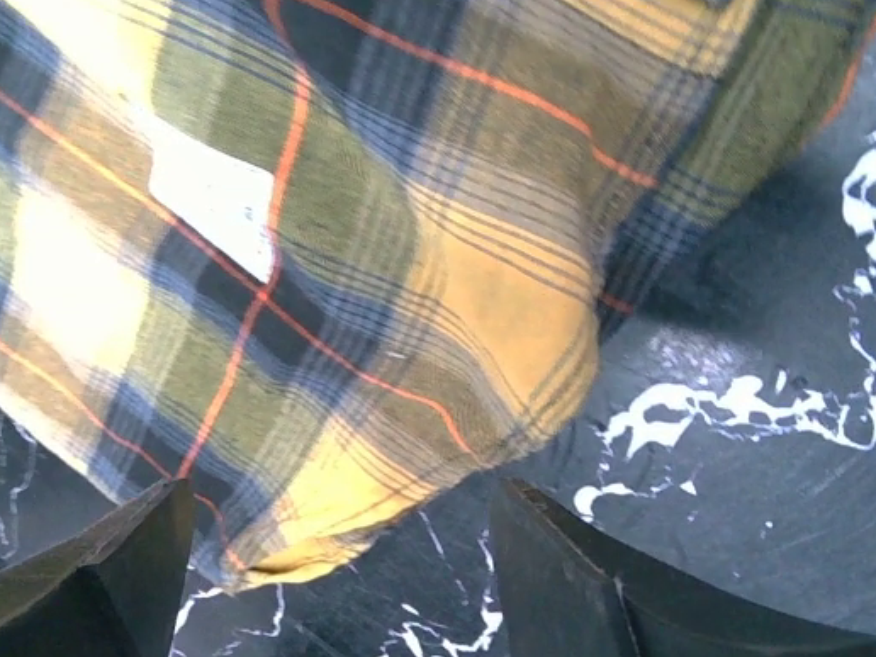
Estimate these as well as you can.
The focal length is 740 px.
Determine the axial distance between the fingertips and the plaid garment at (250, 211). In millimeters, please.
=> 81
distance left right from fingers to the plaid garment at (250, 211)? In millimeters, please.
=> left by 17
